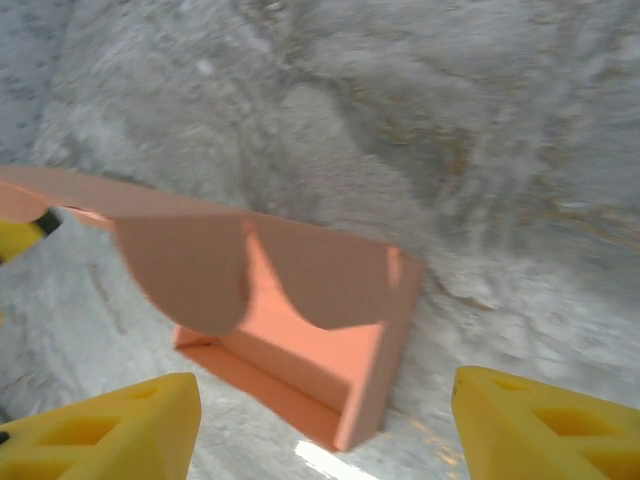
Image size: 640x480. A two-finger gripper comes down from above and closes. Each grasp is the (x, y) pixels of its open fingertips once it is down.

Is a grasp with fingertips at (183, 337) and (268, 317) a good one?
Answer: Yes

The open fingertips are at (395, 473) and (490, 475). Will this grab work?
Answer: No

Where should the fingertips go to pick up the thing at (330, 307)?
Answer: [[99, 265], [277, 204]]

